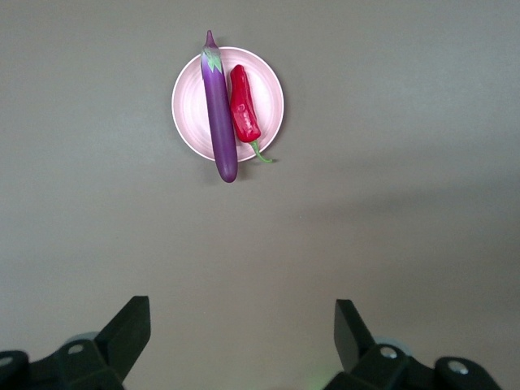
left/right shift for the purple eggplant located at <214, 76> - left: 7 cm
the red chili pepper located at <242, 110> from fingertips, gripper axes - left: 2 cm, up: 18 cm and forward: 38 cm
Wrist-cam up/down from the gripper's centerline toward the purple eggplant located at <214, 76> - up
the purple eggplant located at <214, 76> distance along gripper axis - 37 cm
